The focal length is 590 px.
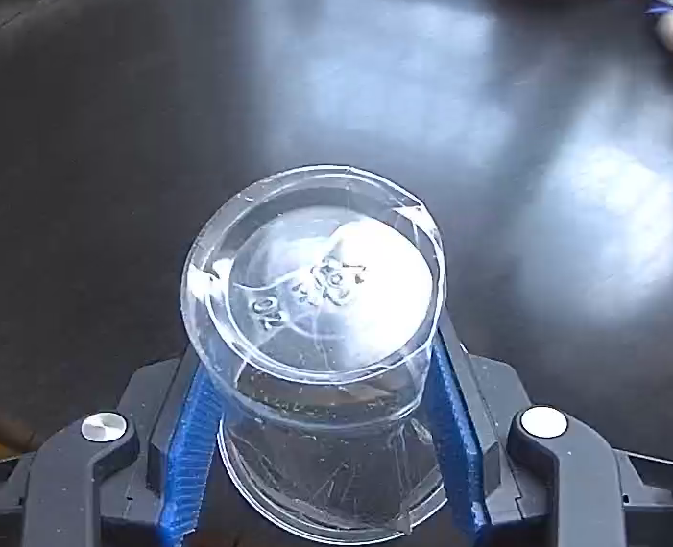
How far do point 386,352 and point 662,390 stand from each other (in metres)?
0.21

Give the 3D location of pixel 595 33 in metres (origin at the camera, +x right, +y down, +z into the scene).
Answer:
(0.172, -0.150, 0.336)

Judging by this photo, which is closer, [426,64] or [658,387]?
[658,387]

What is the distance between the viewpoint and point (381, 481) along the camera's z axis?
0.12 metres

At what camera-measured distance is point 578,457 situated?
7.5 centimetres

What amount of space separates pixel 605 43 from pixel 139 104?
0.947ft

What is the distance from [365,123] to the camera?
0.29 meters

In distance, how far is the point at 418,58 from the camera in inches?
12.35

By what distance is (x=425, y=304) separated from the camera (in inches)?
3.72

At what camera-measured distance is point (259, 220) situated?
0.10m

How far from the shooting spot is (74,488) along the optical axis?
0.221 feet

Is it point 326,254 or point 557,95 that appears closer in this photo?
point 326,254

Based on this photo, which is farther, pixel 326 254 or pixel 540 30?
pixel 540 30

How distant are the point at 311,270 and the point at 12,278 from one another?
205 millimetres

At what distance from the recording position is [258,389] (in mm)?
87

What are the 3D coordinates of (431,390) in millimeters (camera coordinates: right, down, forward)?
(17, 21, 102)

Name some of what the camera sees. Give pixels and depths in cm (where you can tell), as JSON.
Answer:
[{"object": "clear plastic cup", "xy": [315, 314]}, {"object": "dark countertop", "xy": [84, 82], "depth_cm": 29.3}]

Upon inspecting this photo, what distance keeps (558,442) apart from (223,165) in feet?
0.75
